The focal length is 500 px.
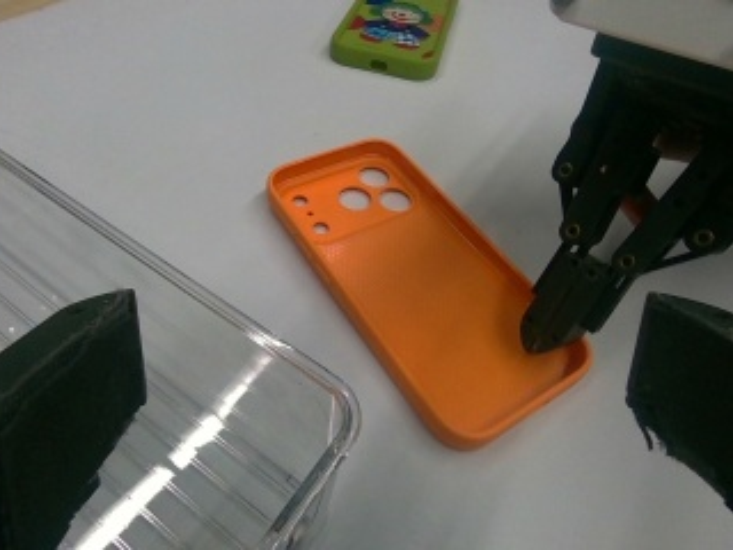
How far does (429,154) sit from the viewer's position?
28.6 centimetres

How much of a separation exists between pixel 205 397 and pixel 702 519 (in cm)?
17.9

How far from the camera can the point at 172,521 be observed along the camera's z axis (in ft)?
0.499

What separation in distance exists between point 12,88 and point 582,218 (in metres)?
0.319

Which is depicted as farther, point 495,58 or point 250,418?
point 495,58

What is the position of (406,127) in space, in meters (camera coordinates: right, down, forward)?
(0.024, -0.089, 0.301)

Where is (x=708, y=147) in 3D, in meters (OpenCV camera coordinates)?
(0.105, -0.039, 0.157)

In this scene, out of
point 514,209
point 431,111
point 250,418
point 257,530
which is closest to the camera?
point 257,530

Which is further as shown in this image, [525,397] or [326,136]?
[326,136]

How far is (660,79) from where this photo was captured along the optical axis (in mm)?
151

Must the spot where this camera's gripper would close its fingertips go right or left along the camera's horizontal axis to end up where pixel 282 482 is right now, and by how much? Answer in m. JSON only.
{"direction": "left", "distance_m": 0.032}

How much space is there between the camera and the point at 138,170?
0.823ft

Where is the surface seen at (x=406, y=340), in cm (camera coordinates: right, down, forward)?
(1.6, 2.7, 20.4)

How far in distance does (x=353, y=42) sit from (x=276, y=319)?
0.225 metres

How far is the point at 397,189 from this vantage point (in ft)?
0.861

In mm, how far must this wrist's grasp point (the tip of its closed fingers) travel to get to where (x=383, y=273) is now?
111

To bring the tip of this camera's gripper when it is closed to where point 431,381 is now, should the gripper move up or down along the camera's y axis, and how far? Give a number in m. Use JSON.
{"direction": "down", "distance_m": 0.034}

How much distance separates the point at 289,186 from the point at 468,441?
0.149 m

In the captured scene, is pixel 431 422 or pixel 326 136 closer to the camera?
pixel 431 422

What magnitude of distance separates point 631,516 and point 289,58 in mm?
317

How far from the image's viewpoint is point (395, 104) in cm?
31.5

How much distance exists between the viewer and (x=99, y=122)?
0.894ft

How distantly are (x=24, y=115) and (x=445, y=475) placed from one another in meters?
0.288

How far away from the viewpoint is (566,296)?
7.38 inches

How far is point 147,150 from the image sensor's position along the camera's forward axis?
0.860 ft

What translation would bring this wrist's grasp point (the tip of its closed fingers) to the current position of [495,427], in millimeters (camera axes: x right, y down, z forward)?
(42, 47, 67)

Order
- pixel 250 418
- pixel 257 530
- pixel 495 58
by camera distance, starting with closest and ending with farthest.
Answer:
1. pixel 257 530
2. pixel 250 418
3. pixel 495 58
